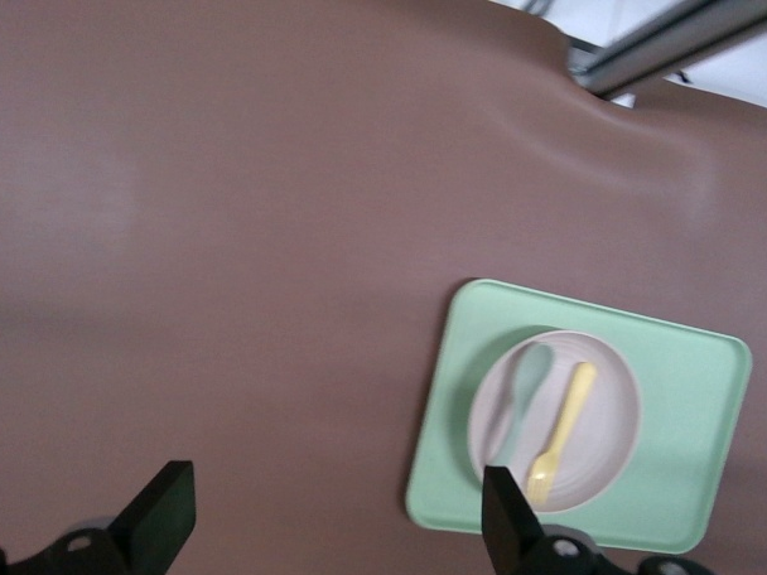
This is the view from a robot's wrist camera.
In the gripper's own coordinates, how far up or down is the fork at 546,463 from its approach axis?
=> 5.2 in down
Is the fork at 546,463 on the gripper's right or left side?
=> right
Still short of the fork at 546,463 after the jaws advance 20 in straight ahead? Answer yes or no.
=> no
